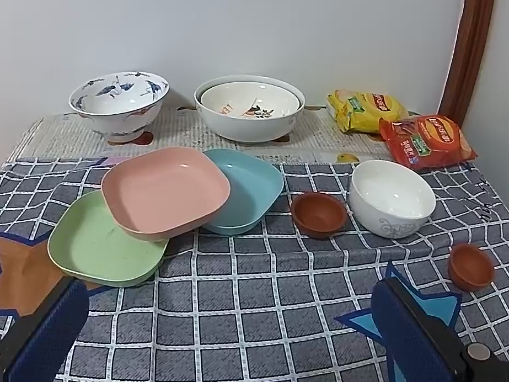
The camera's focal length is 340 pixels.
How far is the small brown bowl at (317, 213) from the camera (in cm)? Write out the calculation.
Physical span ≈ 7.1 cm
Edge pixels: (290, 210), (345, 221)
Apparent span = sqrt((345 - 290)^2 + (221 - 210)^2) = 56 px
Distance = focal length * physical span / apparent span = 340 * 7.1 / 56 = 43.1 cm
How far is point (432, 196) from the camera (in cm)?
39.7
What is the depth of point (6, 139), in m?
0.676
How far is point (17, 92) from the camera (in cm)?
61.7
